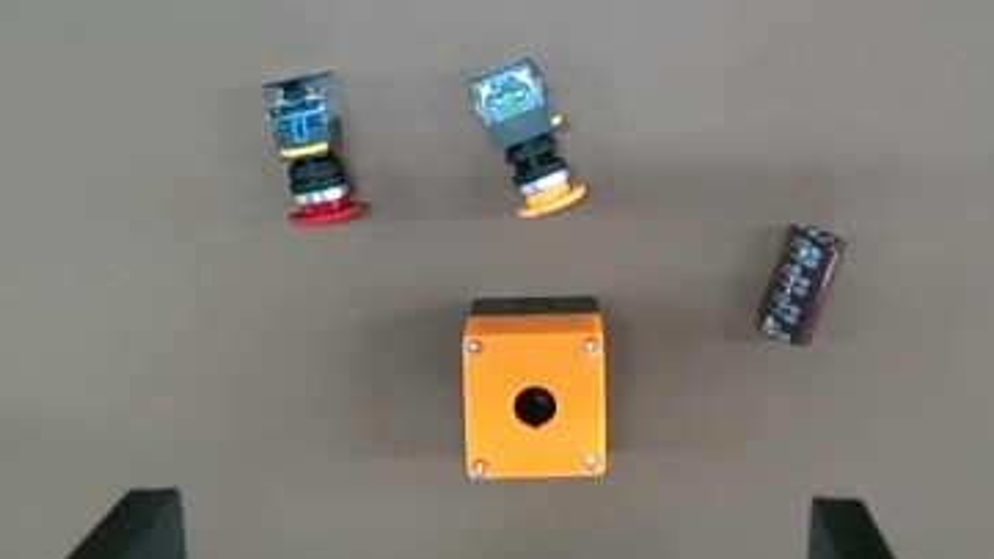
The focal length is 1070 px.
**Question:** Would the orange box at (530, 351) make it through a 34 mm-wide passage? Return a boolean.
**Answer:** False

